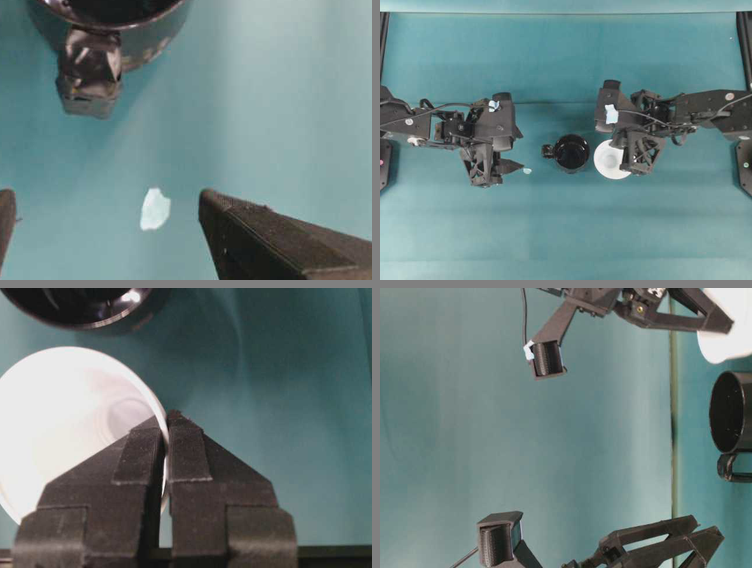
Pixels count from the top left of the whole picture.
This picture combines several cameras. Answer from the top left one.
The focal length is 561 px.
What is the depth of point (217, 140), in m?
0.254
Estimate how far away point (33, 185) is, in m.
0.249
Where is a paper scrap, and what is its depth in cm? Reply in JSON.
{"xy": [154, 210], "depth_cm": 24.9}
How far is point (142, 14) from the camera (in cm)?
25.3
